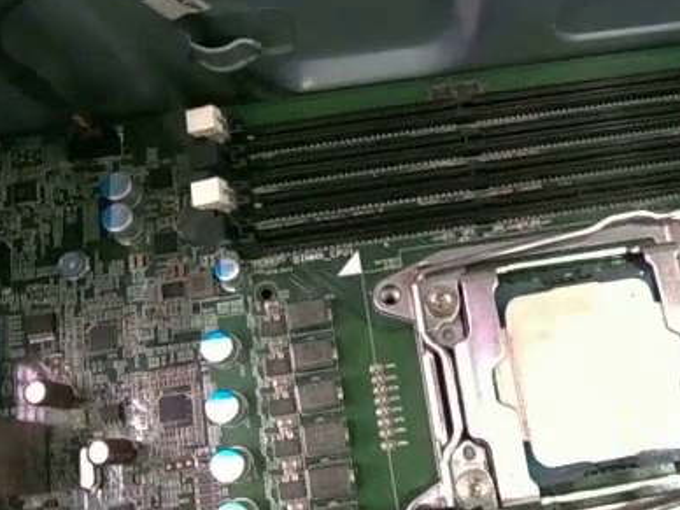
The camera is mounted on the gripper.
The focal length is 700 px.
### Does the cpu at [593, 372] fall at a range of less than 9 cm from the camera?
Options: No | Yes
No

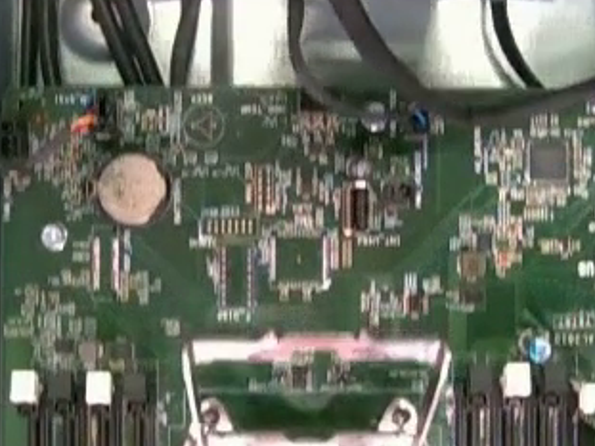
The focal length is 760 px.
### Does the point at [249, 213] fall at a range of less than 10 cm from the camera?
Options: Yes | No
No

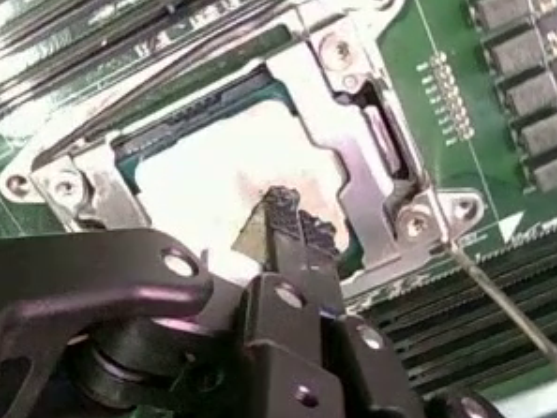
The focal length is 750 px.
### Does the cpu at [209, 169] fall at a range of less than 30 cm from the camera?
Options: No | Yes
Yes

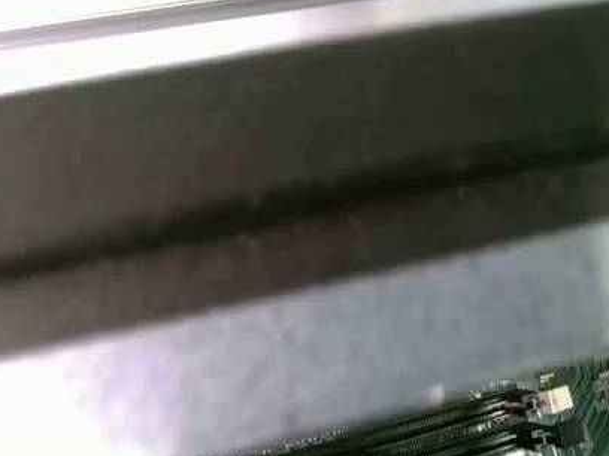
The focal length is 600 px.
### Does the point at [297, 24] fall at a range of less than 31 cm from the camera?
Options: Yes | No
Yes

